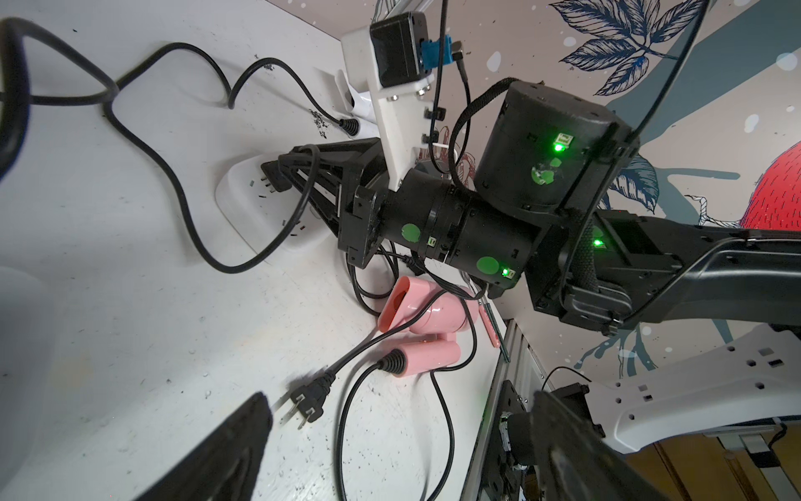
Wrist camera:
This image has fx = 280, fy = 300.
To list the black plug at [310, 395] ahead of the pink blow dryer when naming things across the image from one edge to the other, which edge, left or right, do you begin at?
left
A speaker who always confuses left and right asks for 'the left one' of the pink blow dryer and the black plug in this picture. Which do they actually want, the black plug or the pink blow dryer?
the pink blow dryer
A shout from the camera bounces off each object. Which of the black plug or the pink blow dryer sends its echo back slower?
the pink blow dryer
